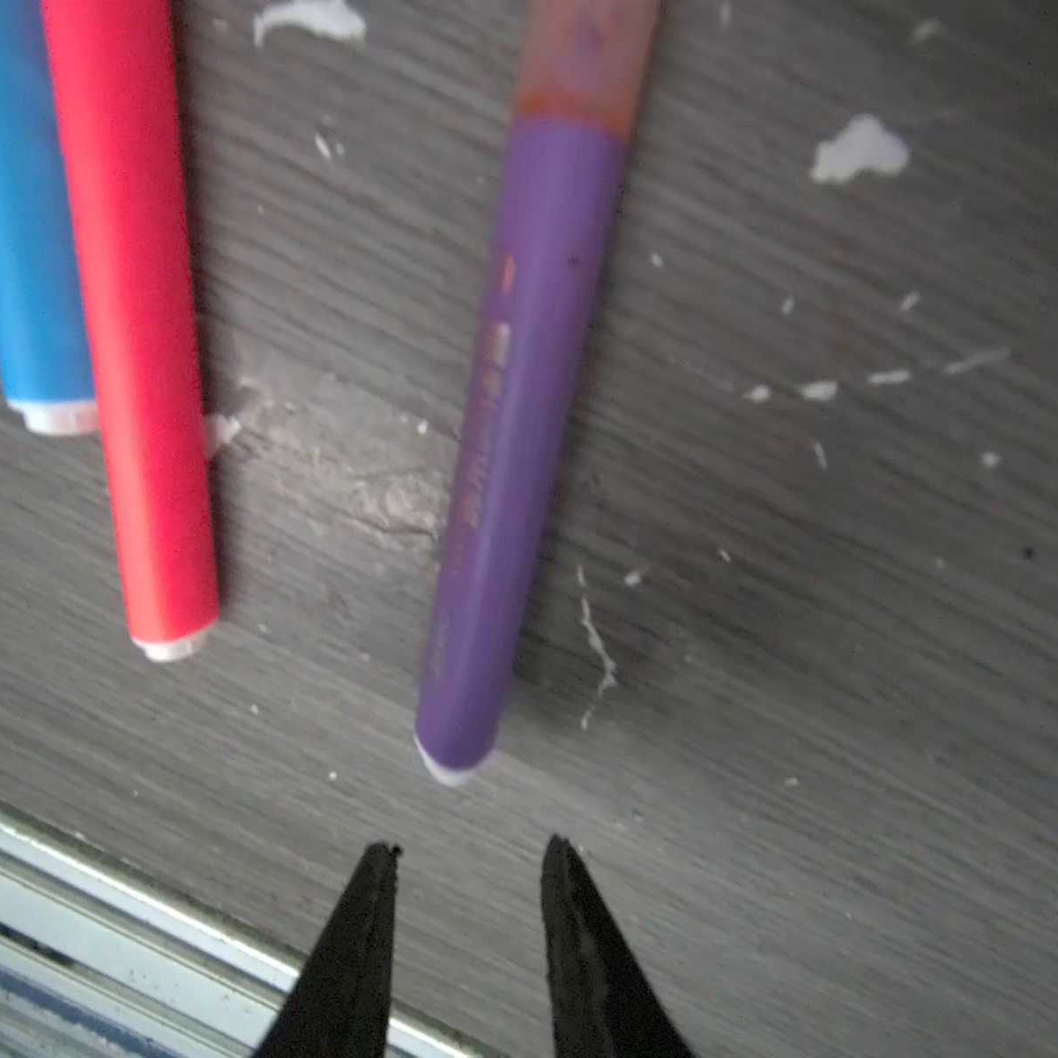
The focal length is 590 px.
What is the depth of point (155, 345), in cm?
9.1
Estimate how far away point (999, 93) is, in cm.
7.2
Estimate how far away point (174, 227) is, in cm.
8.8
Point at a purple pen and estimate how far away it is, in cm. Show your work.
Pixel: (508, 439)
Edges: (471, 374), (575, 397)
Apparent size = √((575 - 471)² + (397 - 374)²) = 107 px
Actual size ≈ 1.5 cm
Depth = focal length × actual size / apparent size = 590 × 1.5 / 107 = 8.3 cm
